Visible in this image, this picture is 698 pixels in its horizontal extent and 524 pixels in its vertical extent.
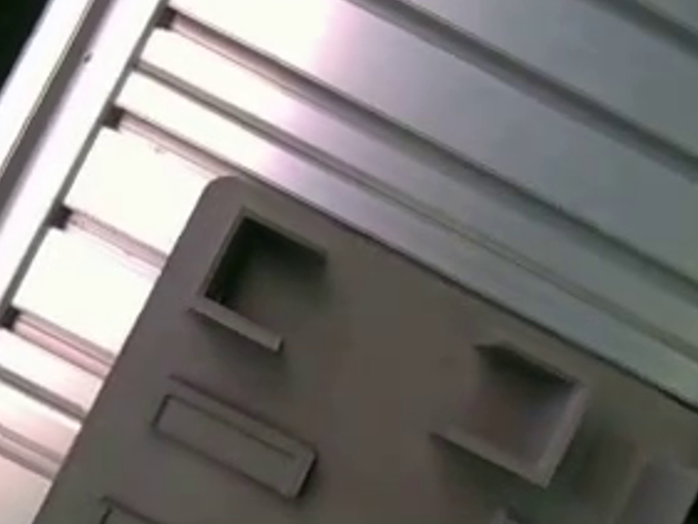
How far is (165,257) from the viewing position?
0.345 metres

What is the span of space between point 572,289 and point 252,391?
0.119 m

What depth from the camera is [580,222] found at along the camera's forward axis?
14.07 inches

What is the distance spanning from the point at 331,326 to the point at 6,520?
0.434ft

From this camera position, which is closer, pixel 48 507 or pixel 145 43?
pixel 48 507

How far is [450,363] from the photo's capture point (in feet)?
1.124

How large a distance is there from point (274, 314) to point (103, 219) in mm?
69

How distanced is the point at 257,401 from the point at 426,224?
0.086 metres

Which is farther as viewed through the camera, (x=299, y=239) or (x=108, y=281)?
(x=108, y=281)

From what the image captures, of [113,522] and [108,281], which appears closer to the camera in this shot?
[113,522]

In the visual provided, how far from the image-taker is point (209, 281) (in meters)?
0.302

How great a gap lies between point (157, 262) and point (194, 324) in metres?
0.027

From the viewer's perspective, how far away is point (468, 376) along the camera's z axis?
0.342 metres

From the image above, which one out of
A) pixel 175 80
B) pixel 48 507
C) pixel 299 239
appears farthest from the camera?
pixel 175 80

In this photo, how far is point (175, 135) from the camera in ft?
1.144

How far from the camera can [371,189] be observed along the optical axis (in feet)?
1.155

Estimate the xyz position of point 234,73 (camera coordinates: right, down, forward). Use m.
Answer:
(-0.041, -0.066, 0.352)

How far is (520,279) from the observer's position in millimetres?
354

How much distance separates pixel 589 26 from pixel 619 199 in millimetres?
63

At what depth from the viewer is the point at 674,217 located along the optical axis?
36.0cm

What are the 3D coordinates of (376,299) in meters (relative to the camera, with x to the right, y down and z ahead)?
(0.009, 0.013, 0.343)

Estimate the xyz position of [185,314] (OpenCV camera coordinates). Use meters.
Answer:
(-0.057, 0.018, 0.337)

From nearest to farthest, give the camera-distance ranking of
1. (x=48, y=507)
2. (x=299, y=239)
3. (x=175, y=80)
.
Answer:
(x=299, y=239) < (x=48, y=507) < (x=175, y=80)
